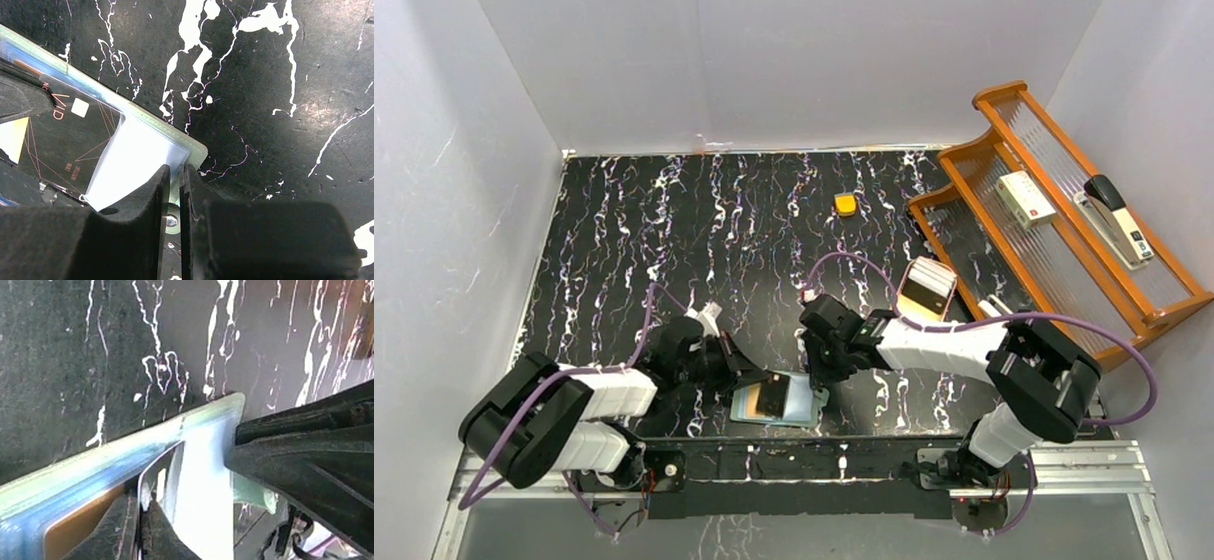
Tell me the distance from the viewpoint to pixel x=133, y=486. Use cm. Reply in plain English. -> Depth: 15.6 cm.
From this vantage point, how far off is pixel x=313, y=282, in cm? Reply in plain English. -> Around 27.9 cm.
how far away is pixel x=344, y=414 from the camera in this shot
Use cm. Reply in plain English. -> Approximately 21.0 cm.
Please give distance of pixel x=133, y=486 from pixel x=195, y=309. Use cm. Reply in plain English. -> I'd say 6.4 cm.
Estimate depth: pixel x=171, y=484. Use cm. Reply in plain English. -> Its depth is about 18.6 cm.
